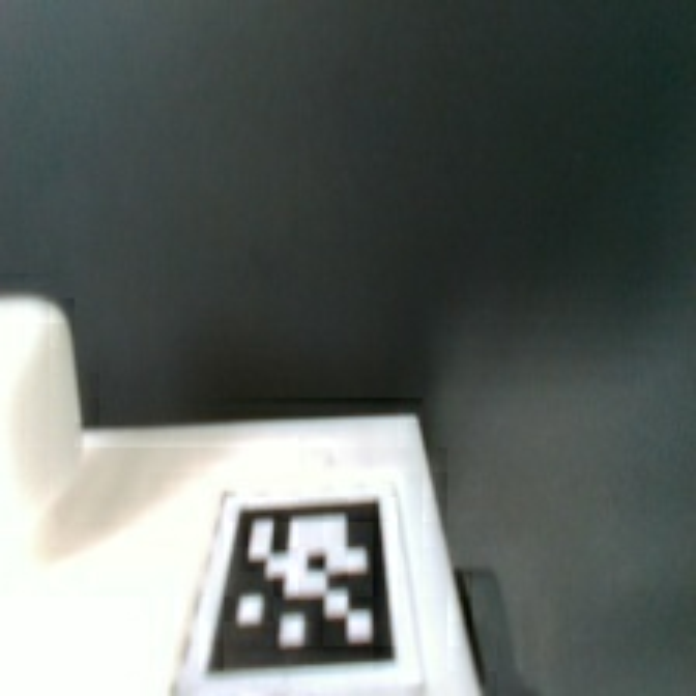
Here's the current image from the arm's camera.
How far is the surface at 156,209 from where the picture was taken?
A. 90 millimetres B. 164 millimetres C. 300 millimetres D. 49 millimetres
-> A.
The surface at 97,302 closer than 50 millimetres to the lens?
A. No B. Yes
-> A.
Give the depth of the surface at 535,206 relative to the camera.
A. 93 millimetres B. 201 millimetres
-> A.
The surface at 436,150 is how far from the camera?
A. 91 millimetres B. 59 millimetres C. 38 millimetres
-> A.
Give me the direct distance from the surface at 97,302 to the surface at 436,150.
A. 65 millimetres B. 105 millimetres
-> A.
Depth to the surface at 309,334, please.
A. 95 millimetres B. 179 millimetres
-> A.
